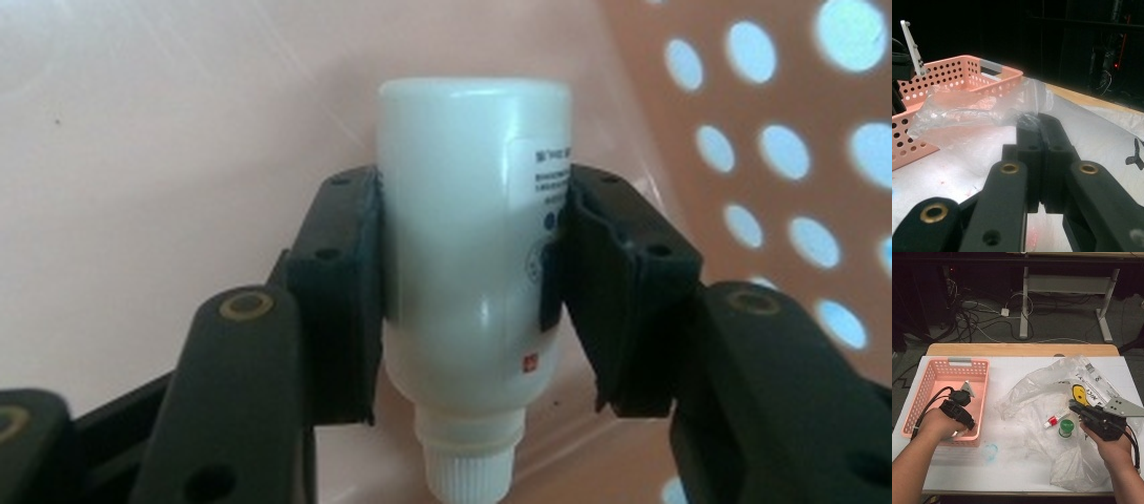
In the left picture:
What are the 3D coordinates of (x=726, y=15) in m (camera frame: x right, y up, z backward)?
(0.038, 0.032, -0.078)

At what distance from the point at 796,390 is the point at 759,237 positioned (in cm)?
4.4

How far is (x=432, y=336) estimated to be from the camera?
0.096m

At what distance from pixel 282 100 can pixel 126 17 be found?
0.093 feet

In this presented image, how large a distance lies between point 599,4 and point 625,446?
0.091m

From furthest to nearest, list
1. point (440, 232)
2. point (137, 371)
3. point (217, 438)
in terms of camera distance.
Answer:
point (137, 371) → point (440, 232) → point (217, 438)

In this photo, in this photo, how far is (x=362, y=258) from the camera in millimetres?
82

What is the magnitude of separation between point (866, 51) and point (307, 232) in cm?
7.1

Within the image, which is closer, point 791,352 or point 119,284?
point 791,352

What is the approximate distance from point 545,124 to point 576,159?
32 millimetres

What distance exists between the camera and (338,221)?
0.086m

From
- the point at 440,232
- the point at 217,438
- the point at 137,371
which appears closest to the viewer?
the point at 217,438

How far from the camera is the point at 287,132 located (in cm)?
10.5

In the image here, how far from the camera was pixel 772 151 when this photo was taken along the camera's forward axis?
0.084m

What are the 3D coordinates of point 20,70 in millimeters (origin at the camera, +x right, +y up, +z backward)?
(-72, 31, -97)

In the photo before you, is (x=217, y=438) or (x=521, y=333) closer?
(x=217, y=438)

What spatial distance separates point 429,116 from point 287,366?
0.135 ft

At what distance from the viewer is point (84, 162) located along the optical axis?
0.101 meters

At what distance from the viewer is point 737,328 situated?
7.1 cm

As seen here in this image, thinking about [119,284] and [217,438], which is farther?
[119,284]

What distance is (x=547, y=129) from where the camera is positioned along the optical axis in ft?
0.284

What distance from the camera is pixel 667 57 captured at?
0.312 ft

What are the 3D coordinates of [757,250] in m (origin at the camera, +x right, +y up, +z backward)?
(0.054, 0.000, -0.101)
